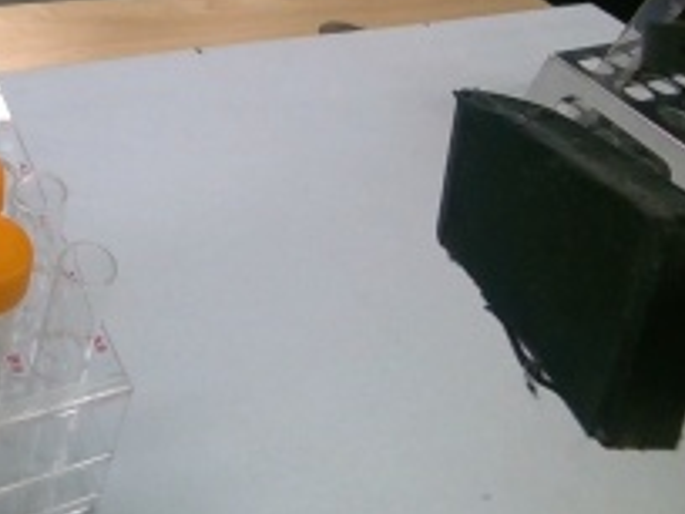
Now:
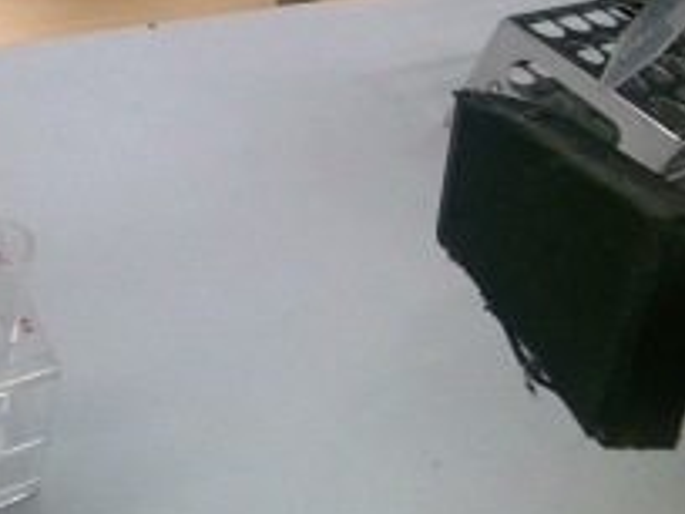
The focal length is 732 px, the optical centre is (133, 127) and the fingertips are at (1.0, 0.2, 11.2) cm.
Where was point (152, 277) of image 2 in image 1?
[207, 299]
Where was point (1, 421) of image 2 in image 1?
[68, 437]
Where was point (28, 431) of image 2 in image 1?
[93, 448]
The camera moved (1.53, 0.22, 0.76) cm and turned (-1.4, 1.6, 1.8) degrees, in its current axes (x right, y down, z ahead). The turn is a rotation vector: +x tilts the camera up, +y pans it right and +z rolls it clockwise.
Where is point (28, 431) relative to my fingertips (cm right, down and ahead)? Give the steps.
Same point in image 1: (93, 448)
Lens distortion: small
With the camera's turn undone = (93, 448) rotated by (1.4, -1.6, -1.8) degrees = (83, 429)
Shift in x = 83 - 28 = 55 px
Pixels from centre = 83 - 133 = -50 px
Depth = (focal length * move right - pixels from centre * move ahead) / shift = (732 * 1.53 - (-50) * 0.76) / 55 = (1119.96 - (-38)) / 55 = 1157.96 / 55 = 21.1 cm
Right of the camera = (x - centre x) * depth / focal length = (28 - 133) * 21.1 / 732 = -3.0 cm
Down from the camera = (y - centre y) * depth / focal length = (431 - 127) * 21.1 / 732 = 8.8 cm
Offset = (right, down, depth) - fingertips = (-3.0, 8.8, 21.1) - (1.0, 0.2, 11.2) = (-4.0, 8.6, 9.9) cm
Is that point where the fingertips would close? no
